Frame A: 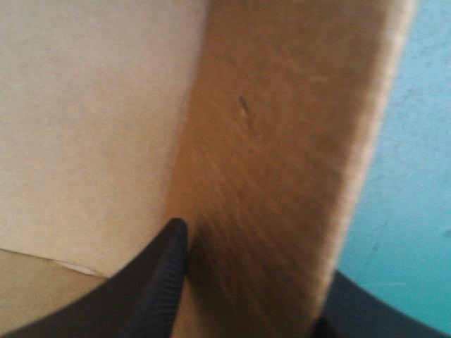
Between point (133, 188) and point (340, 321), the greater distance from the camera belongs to point (133, 188).
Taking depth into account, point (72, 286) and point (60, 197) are 50 millimeters apart.
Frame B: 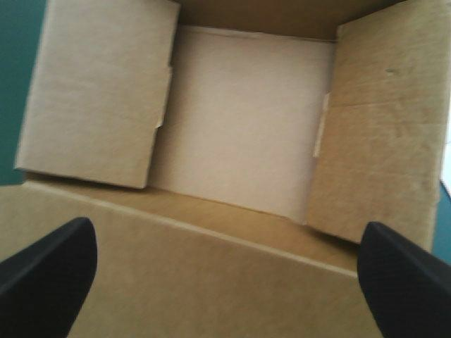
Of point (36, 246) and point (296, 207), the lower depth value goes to point (36, 246).
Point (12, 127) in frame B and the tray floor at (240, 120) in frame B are 260 millimeters apart.
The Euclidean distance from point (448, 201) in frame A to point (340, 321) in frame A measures 147 millimeters.
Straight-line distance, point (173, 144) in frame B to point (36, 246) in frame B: 274 millimeters.
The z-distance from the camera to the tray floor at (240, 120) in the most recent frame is 358 millimeters.
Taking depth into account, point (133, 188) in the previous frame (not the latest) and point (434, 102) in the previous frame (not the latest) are 156 millimeters apart.
